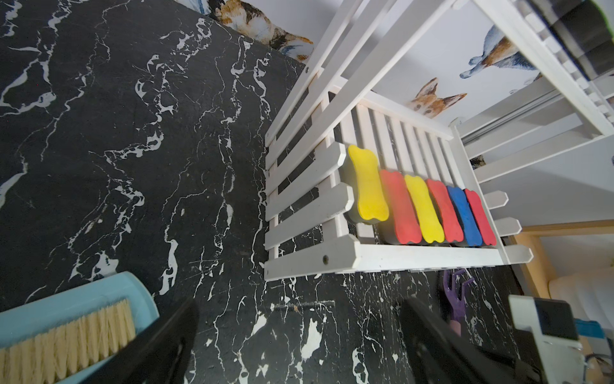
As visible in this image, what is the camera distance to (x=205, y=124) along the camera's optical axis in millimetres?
310

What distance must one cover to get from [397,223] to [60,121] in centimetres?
36.1

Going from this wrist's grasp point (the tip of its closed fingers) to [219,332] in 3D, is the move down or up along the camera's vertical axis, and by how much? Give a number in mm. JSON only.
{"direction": "down", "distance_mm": 96}

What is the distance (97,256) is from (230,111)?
0.234 meters

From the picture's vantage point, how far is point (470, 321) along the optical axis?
1.414ft

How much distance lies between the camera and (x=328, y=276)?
314 millimetres

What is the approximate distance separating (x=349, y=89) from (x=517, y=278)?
756 mm

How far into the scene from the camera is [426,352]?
81mm

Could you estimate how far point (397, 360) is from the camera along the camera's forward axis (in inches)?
12.56

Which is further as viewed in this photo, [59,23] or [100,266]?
[59,23]

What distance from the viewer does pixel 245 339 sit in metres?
0.240

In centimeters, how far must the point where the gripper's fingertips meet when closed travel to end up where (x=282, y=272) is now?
13.7

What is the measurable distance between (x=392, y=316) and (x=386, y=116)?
0.291 meters

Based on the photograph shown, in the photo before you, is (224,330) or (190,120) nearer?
(224,330)

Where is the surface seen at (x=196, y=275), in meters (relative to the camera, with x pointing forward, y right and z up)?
(0.240, -0.116, -0.092)

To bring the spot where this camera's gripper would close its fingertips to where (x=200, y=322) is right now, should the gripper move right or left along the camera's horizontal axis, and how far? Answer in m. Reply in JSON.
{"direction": "left", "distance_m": 0.105}

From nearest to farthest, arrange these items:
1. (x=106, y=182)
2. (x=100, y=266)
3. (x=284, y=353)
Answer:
(x=100, y=266), (x=106, y=182), (x=284, y=353)

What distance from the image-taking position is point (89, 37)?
0.907 feet

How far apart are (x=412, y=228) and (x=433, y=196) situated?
0.064 m

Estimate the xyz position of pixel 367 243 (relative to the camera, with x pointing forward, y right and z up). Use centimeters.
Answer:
(19.7, 6.2, -4.8)

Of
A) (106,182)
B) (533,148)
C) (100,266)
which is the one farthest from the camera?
(533,148)

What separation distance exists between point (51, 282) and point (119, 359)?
0.204 meters

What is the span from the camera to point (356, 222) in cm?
19.3

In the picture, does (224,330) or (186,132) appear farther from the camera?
(186,132)

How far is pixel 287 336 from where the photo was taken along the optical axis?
0.261 meters

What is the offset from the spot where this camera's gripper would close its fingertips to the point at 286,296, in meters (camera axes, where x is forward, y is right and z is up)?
(0.181, -0.018, -0.081)

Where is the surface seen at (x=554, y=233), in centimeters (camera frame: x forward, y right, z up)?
(46.1, 54.7, -9.2)
